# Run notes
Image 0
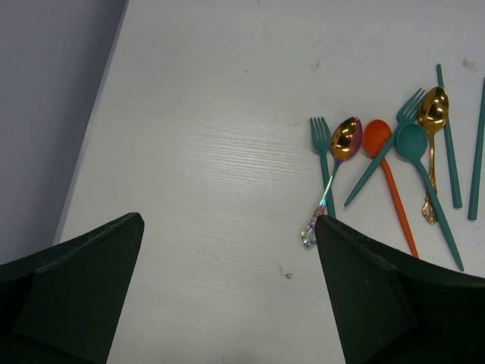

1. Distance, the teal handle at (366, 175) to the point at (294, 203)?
About 3.6 inches.
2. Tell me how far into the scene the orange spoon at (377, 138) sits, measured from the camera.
About 13.7 inches.
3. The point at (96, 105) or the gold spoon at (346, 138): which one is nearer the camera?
The gold spoon at (346, 138).
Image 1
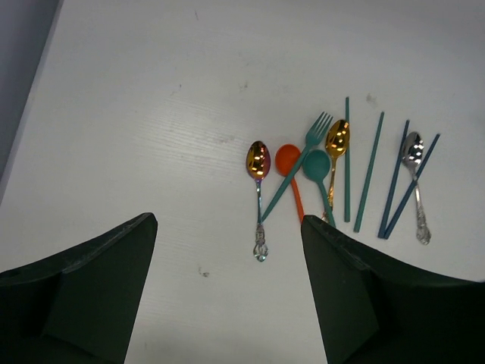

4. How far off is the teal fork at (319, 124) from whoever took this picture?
About 17.1 inches.
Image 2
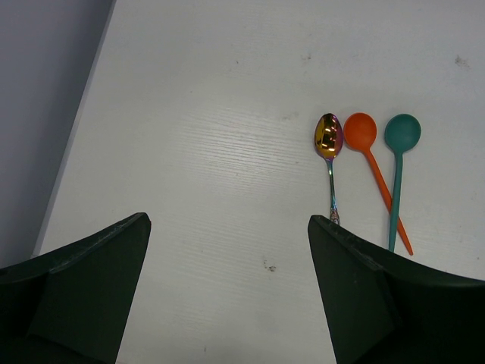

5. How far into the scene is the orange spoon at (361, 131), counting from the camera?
About 13.7 inches.
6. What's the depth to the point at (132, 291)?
About 5.1 inches.
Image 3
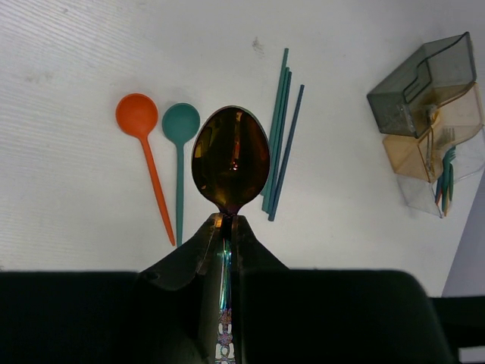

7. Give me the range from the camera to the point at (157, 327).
About 1.7 inches.
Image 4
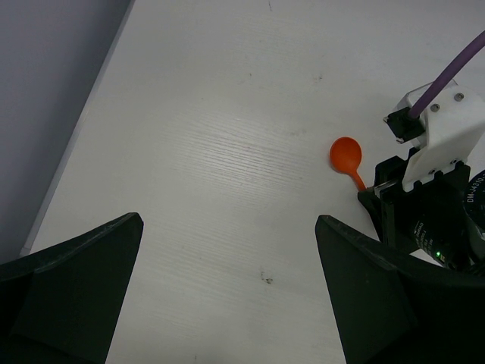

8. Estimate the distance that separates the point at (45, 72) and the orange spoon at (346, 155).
About 15.3 inches.
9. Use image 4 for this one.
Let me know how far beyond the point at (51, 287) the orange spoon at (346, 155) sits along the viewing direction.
About 11.3 inches.
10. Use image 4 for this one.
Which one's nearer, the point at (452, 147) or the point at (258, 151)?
The point at (452, 147).
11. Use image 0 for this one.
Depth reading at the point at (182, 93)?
About 15.5 inches.
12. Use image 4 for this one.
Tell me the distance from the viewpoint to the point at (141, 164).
About 14.6 inches.
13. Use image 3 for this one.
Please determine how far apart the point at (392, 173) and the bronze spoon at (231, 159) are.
About 18.5 inches.
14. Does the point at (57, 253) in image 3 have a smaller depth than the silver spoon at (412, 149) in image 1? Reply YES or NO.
YES.
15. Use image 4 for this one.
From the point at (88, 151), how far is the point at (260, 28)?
About 11.2 inches.
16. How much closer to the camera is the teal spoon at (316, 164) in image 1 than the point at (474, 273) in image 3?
9.7 inches.
